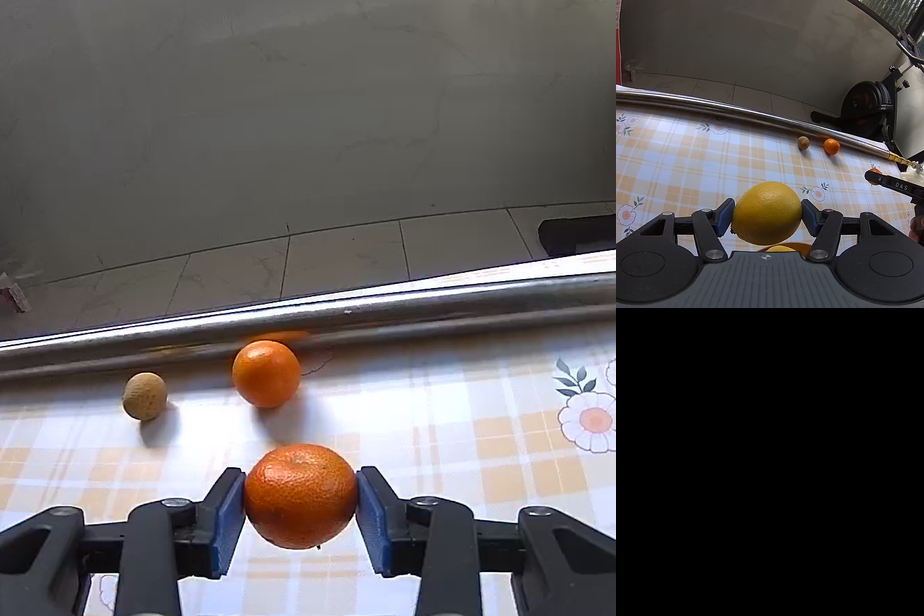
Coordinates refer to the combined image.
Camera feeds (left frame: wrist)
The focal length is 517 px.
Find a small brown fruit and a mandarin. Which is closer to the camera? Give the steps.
Small brown fruit: at (144, 396), depth: about 28.8 cm
Mandarin: at (301, 496), depth: about 12.9 cm
Compare the depths: 12.9 < 28.8
Answer: mandarin
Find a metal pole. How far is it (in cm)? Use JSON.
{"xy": [231, 331], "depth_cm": 30.8}
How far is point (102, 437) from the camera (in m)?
0.297
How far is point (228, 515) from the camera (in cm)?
11.1
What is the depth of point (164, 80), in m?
1.108
